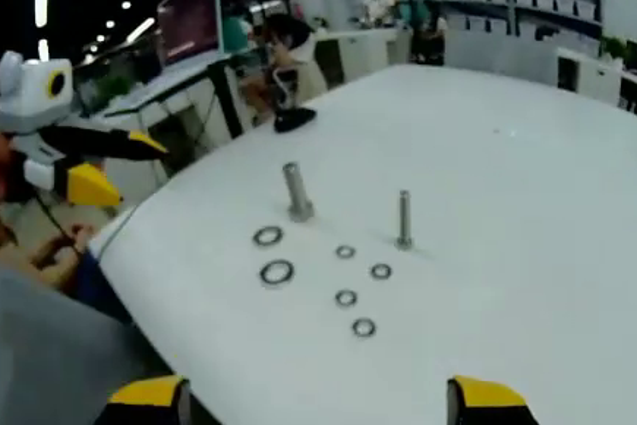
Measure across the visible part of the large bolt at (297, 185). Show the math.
Actual size ≈ 7.0 cm
Edges: (294, 163), (302, 222)
Size in the image = √((302 - 294)² + (222 - 163)²) = 60 px
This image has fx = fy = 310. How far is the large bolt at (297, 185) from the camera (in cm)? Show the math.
Depth = focal length · actual size / size in the image = 310 · 7.0 / 60 = 36.2 cm
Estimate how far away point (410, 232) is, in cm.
31.2
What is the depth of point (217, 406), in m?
0.209
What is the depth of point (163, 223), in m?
0.432
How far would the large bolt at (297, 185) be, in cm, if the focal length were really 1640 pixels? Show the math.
Depth = focal length · actual size / size in the image = 1640 · 7.0 / 60 = 191.3 cm
